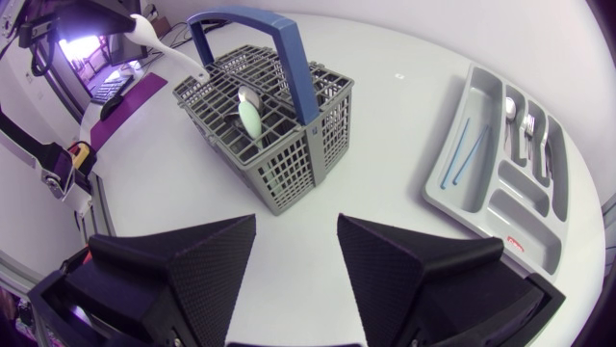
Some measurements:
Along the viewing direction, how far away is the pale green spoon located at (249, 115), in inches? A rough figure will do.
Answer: About 7 in
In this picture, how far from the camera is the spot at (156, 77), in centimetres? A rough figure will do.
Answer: About 63 cm
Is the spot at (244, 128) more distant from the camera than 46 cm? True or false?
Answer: False
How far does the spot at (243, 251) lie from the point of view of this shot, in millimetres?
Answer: About 99 mm
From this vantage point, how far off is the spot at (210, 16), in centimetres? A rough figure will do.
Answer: About 18 cm
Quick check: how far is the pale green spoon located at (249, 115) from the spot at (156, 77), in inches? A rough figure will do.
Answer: About 28 in
